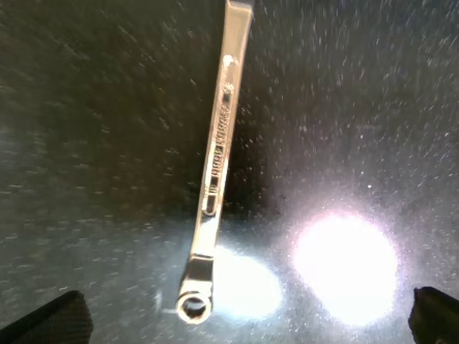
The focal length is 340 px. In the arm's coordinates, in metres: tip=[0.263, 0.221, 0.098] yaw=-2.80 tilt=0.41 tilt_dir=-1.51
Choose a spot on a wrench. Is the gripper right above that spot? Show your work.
Wrench: pixel (211, 187)
Going straight down, the gripper lands at: (233, 238)
Error right in the image ≈ -0.012 m
Error up in the image ≈ 0.030 m
Image right, in the arm's axes = (cos(yaw), sin(yaw)) = (cos(-2.80), sin(-2.80)) = (-0.942, -0.335)
Image up, in the arm's axes = (-sin(yaw), cos(yaw)) = (0.335, -0.942)
Move = error right * image right + error up * image up = -0.012 * (-0.942, -0.335) + 0.030 * (0.335, -0.942) = (0.021, -0.024) m
New position = tip + move = (0.263, 0.221) + (0.021, -0.024) = (0.284, 0.197) m
Length of the move = sqrt(0.021^2 + (-0.024)^2) = 0.032 m
Lined up (within 0.02 m)? 0.032 >= 0.02, so no
